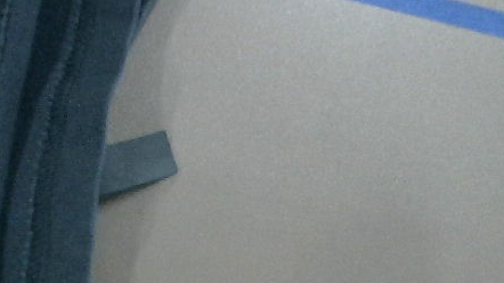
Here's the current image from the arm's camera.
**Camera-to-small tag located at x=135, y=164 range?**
The depth is 0.183 metres.

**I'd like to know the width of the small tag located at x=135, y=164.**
Around 0.017 metres, I'd say.

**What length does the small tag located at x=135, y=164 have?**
That's around 0.026 metres.

